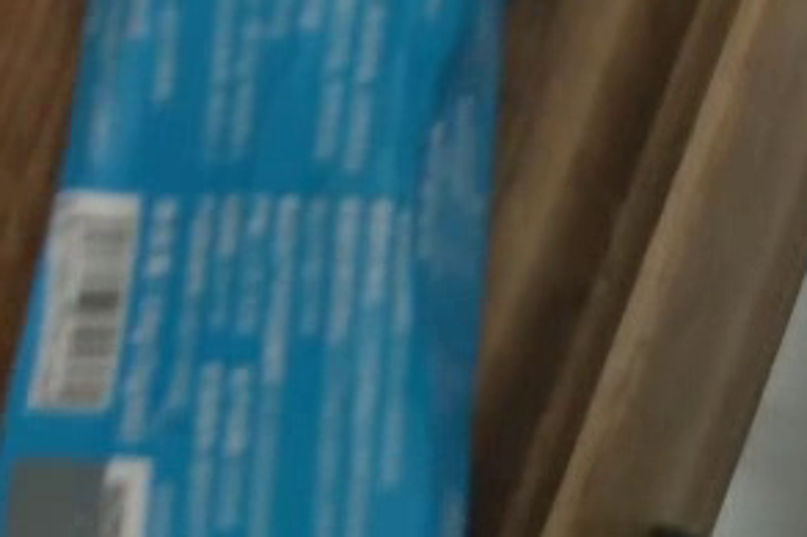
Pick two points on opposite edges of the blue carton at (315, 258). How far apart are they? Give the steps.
Real size: about 5.8 cm
Opposite edges: (48, 239), (482, 271)
Apparent size = sqrt((482 - 48)^2 + (271 - 239)^2) = 435 px
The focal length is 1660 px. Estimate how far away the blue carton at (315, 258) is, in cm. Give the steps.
Depth = focal length * real size / apparent size = 1660 * 5.8 / 435 = 22.1 cm
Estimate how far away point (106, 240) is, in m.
0.209
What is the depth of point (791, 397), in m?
0.377
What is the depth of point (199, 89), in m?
0.211
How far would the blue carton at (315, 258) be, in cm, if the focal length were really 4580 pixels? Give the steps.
Depth = focal length * real size / apparent size = 4580 * 5.8 / 435 = 61.1 cm
